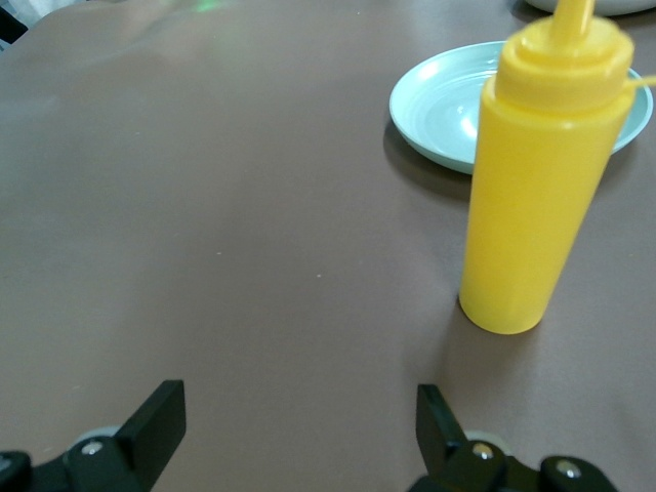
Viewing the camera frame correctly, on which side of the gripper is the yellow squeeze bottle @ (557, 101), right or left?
Right.
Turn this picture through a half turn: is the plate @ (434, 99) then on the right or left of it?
Left.
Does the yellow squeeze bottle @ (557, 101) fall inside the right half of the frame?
Yes.
